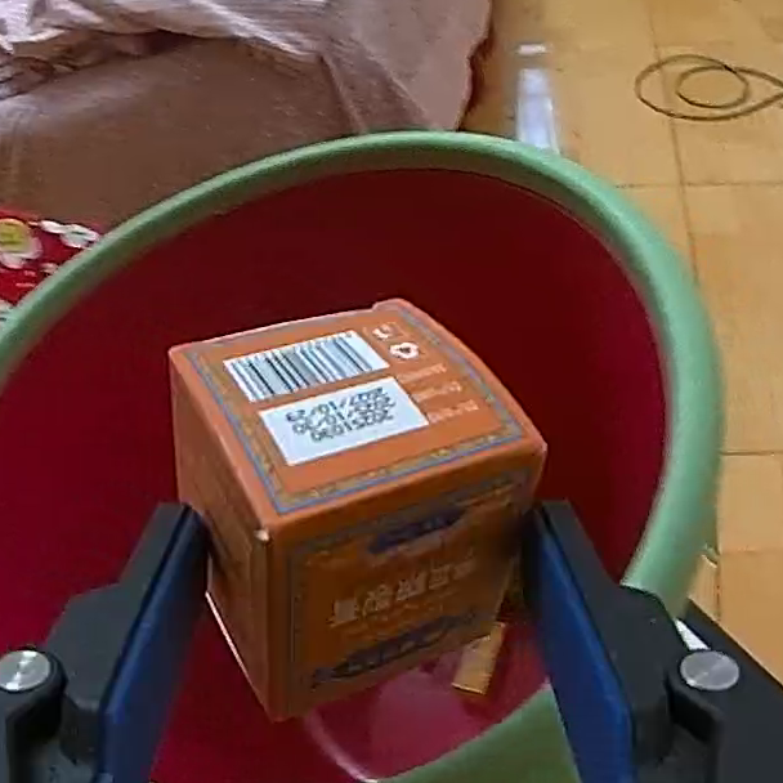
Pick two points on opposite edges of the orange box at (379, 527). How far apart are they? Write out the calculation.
Actual size ≈ 6.0 cm
Edges: (314, 317), (421, 663)
Apparent size = √((421 − 314)² + (663 − 317)²) = 362 px
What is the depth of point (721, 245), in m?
1.021
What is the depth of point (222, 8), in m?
0.733
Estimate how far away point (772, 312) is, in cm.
90.9
